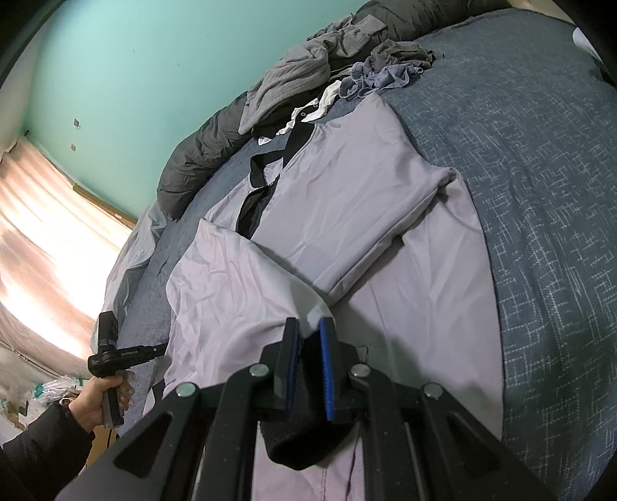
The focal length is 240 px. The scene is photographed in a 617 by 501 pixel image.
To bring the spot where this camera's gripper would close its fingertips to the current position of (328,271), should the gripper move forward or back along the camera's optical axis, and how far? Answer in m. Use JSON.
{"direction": "forward", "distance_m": 0.056}

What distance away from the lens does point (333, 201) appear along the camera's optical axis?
0.756 ft

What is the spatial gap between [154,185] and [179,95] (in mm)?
762

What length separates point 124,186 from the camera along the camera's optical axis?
1421 mm

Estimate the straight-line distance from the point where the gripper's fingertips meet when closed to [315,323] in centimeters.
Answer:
0.5

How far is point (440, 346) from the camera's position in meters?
0.110

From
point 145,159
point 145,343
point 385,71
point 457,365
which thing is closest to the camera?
point 457,365

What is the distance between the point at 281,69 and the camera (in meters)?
0.498

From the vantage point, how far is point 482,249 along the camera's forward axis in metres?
0.122

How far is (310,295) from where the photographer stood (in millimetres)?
156

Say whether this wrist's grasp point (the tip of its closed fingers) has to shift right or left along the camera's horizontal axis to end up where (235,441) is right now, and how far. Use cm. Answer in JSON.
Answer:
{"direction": "left", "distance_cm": 2.0}

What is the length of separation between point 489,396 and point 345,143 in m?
0.289

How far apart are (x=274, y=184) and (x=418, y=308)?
1.071 feet

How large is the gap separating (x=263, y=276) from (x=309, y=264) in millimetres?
50

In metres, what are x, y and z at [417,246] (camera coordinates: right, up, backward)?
(0.079, 0.012, -0.156)

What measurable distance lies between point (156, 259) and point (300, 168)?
2.993 feet

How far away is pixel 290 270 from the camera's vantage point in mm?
225

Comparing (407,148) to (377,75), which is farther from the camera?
(377,75)

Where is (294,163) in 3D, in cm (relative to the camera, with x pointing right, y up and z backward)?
(-2.1, 16.9, -37.7)

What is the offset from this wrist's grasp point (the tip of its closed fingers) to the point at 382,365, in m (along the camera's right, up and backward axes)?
(0.047, -0.030, -0.008)

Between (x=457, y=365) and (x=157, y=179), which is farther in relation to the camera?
(x=157, y=179)

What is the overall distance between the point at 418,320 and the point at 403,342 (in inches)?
0.66

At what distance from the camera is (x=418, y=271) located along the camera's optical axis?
0.485 feet

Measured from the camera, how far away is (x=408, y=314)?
14.2cm

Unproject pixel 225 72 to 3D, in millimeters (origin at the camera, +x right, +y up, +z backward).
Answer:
(-397, 927, -823)

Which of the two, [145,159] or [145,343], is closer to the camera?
[145,343]

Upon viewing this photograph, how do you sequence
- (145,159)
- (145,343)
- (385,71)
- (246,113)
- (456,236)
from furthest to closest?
(145,159) > (246,113) > (145,343) > (385,71) > (456,236)
